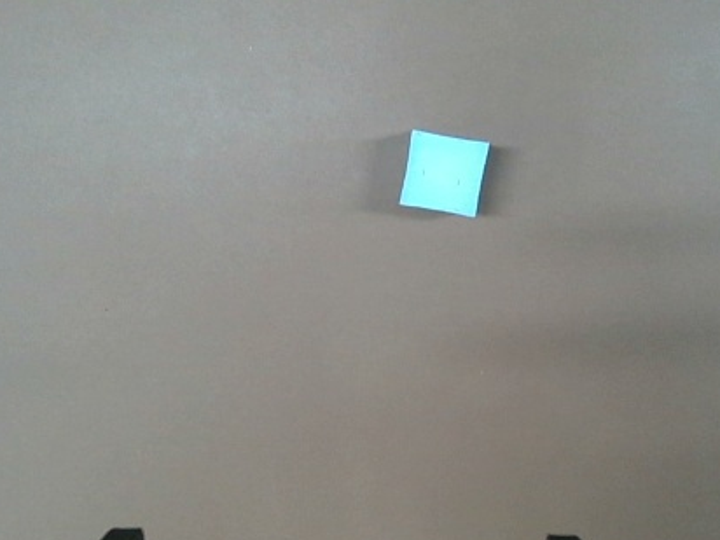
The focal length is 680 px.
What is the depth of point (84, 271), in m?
0.620
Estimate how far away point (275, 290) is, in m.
0.614
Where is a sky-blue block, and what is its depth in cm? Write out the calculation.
Pixel: (446, 163)
Opposite edges: (407, 167), (481, 180)
Apparent span = √((481 - 407)² + (180 - 167)²) = 75 px
Actual span ≈ 6.0 cm
Distance from the camera = focal length · actual span / apparent span = 680 · 6.0 / 75 = 54.4 cm
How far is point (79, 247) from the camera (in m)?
0.615
